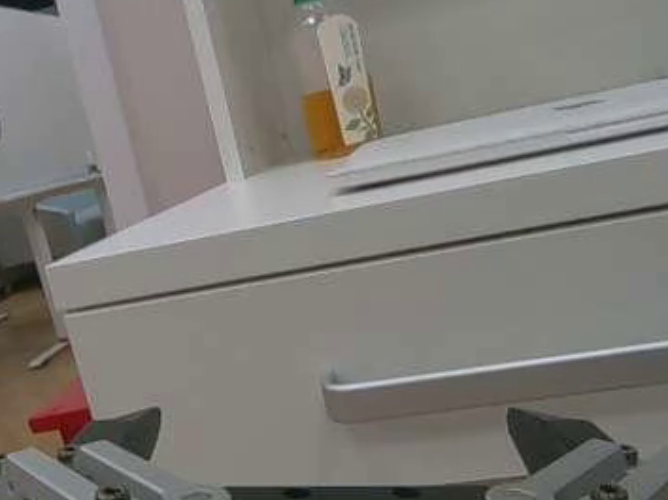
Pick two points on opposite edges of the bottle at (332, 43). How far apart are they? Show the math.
Physical size ≈ 6.2 cm
Opposite edges: (293, 52), (359, 38)
Size in the image = √((359 − 293)² + (52 − 38)²) = 67 px
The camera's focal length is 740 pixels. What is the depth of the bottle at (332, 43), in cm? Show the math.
Depth = focal length × physical size / size in the image = 740 × 6.2 / 67 = 68.5 cm
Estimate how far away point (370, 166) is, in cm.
39.1
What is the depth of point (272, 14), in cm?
88.5
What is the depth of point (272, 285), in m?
0.359
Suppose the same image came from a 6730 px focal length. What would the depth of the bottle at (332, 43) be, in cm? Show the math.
Depth = focal length × physical size / size in the image = 6730 × 6.2 / 67 = 622.8 cm
